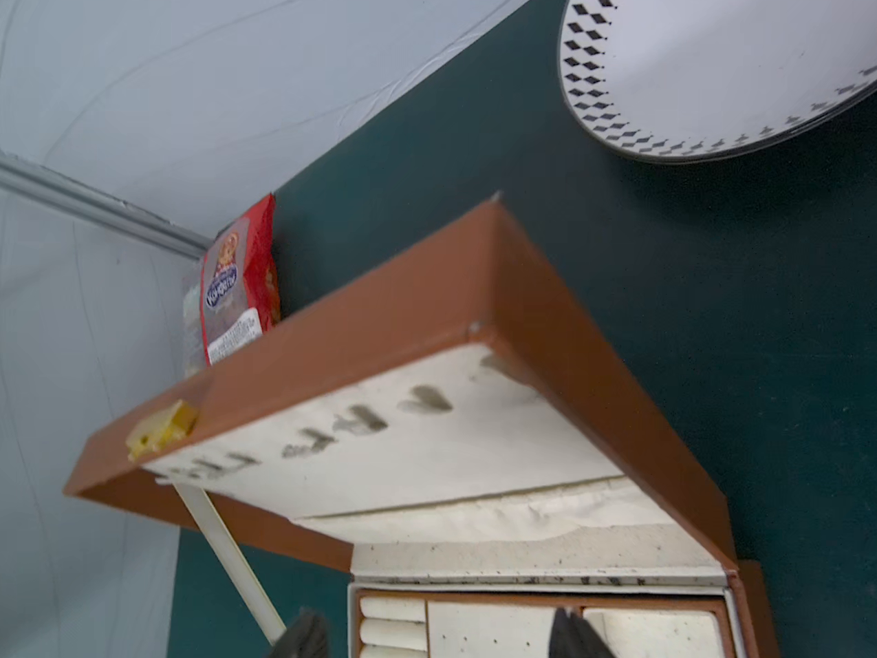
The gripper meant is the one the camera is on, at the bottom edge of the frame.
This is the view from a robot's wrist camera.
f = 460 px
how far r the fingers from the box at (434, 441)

5.3 cm.

